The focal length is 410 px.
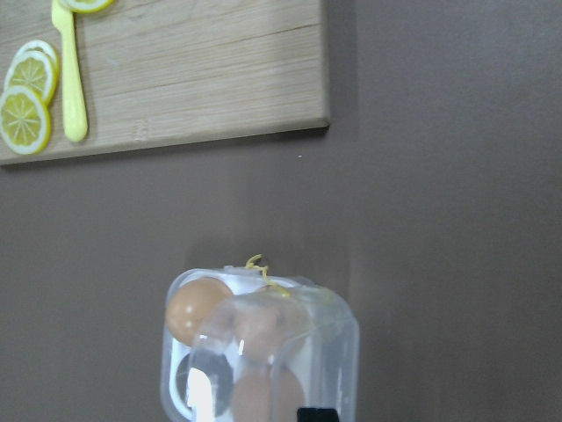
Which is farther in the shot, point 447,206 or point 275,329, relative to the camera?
point 447,206

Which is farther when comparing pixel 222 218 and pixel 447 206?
pixel 222 218

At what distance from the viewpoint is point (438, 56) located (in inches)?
9.95

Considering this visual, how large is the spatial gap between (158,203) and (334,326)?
172 mm

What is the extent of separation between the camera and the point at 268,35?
27.6 cm

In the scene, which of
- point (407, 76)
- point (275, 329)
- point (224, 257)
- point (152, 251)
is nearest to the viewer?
point (275, 329)

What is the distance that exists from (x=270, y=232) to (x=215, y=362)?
111 millimetres

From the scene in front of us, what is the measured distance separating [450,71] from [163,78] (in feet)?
0.660

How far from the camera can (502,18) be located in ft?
0.792

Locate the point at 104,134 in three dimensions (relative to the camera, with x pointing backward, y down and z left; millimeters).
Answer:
(-322, -59, 140)

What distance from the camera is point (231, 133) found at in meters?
0.288

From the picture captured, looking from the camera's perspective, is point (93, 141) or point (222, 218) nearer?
point (222, 218)

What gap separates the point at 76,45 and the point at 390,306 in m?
0.321

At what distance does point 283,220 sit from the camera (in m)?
0.282

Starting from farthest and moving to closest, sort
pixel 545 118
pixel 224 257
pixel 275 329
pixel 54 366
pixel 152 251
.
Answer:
pixel 54 366, pixel 152 251, pixel 224 257, pixel 545 118, pixel 275 329

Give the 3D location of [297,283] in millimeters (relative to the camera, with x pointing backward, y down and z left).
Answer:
(-255, 46, -9)

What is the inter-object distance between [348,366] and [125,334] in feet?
0.599

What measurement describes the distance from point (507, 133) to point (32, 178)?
0.386m

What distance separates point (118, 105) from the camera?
319 mm

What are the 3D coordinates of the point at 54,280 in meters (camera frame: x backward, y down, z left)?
(-0.354, 0.061, 0.199)

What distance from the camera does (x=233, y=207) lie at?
0.973 ft

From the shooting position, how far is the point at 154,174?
32.3 centimetres

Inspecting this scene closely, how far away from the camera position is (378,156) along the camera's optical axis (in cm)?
26.2
